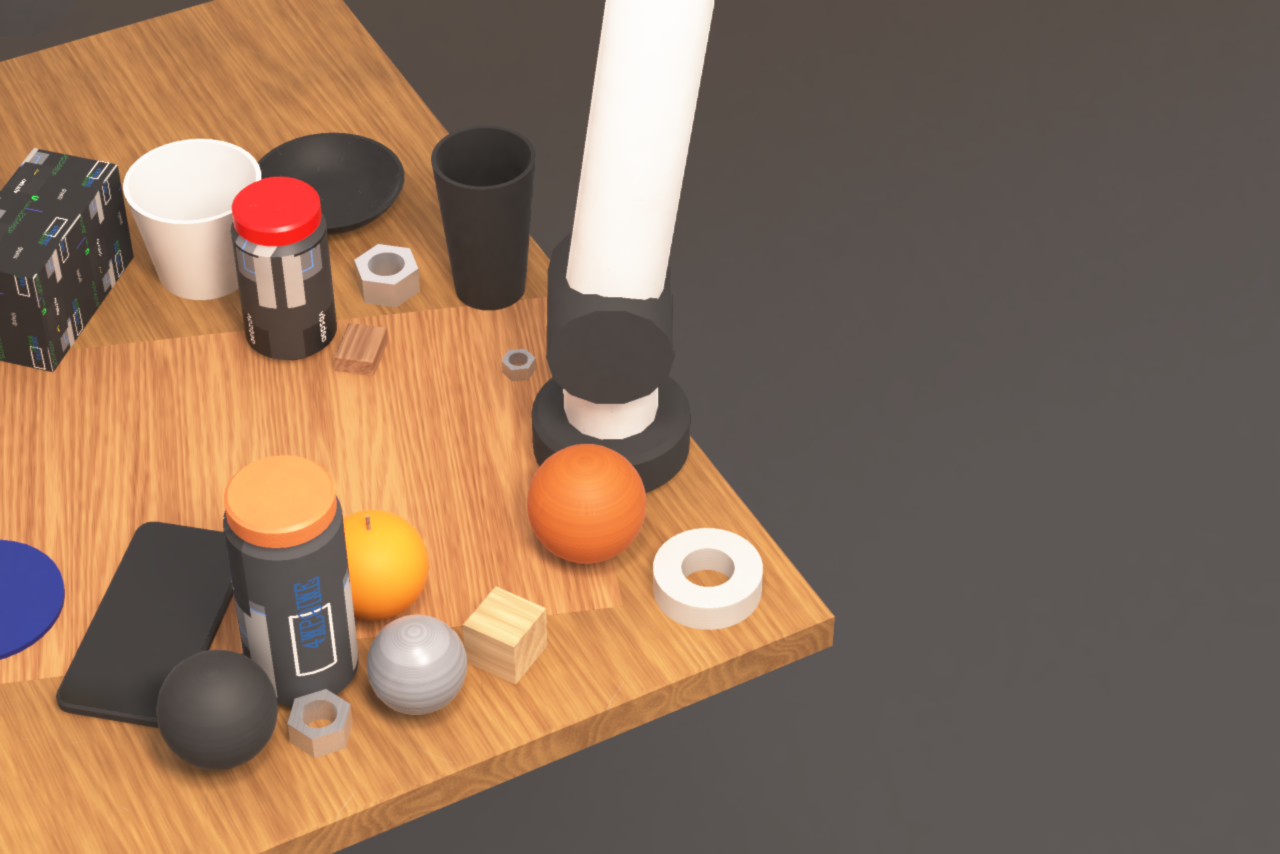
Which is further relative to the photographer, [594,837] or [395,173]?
[594,837]

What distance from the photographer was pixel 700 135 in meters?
3.13

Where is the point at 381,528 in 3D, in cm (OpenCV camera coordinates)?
(-15.0, 5.9, 151.0)

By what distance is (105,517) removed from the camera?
1.60m

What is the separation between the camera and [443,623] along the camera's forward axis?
147.4cm

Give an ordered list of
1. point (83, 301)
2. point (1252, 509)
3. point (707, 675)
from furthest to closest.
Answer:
point (1252, 509) → point (83, 301) → point (707, 675)

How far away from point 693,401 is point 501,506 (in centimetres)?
119.6

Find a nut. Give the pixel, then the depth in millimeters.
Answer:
(315,711), 1479 millimeters

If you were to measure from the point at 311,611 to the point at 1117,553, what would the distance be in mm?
1367

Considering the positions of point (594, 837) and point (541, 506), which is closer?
point (541, 506)

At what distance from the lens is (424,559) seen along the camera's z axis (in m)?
1.52

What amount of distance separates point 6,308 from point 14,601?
220 millimetres

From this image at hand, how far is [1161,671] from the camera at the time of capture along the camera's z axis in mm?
2515

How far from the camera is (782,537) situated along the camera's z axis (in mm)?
2645

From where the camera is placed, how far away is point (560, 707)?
1.49 metres

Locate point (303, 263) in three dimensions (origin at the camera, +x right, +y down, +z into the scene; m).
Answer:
(-0.213, -0.103, 1.648)

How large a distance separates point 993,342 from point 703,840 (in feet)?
2.48

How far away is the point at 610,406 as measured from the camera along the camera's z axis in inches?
62.28
